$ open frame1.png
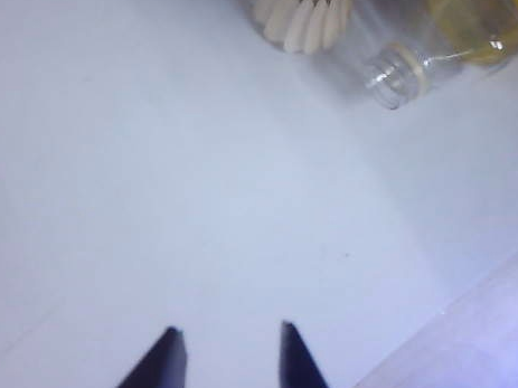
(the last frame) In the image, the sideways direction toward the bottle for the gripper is right.
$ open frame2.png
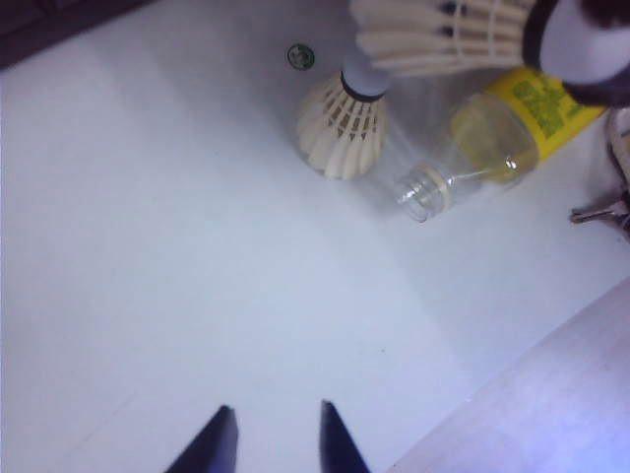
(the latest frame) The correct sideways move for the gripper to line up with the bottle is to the right.
